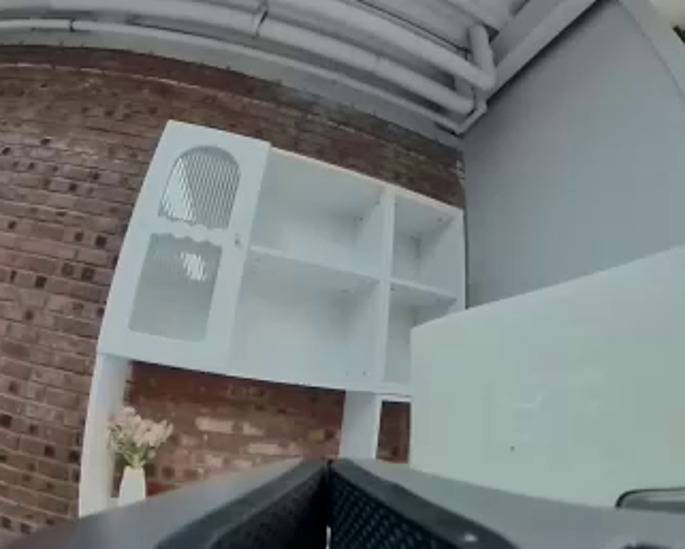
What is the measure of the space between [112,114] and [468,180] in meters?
1.774

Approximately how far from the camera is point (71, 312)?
855mm

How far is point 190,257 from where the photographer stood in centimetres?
74.4

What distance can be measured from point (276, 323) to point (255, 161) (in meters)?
0.504

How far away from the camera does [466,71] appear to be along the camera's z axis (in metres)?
1.254

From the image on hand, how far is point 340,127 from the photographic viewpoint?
151.3 cm

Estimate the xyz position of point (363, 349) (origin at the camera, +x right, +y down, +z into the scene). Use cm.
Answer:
(6.4, 22.1, 93.5)

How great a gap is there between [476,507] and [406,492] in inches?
0.77

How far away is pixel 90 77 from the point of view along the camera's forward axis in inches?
43.49

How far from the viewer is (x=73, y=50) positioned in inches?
43.58

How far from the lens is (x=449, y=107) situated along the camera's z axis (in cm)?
145.6

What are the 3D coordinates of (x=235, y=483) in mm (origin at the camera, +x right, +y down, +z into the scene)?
(-32, 63, 83)

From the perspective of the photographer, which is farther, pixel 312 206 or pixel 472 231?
pixel 472 231

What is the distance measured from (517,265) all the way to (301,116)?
46.91 inches

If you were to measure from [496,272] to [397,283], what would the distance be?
72.3cm

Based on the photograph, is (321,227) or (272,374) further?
(321,227)

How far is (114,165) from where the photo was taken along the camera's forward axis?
1.046 m

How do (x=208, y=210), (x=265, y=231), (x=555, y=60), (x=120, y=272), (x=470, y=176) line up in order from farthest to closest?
(x=470, y=176) > (x=555, y=60) > (x=265, y=231) > (x=208, y=210) > (x=120, y=272)

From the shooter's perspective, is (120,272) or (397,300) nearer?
(120,272)

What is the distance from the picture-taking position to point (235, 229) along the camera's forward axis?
79.7 centimetres

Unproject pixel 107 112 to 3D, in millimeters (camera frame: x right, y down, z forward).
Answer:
(-960, -696, 1093)

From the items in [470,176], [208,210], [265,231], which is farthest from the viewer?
[470,176]

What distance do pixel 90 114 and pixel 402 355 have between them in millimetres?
1601
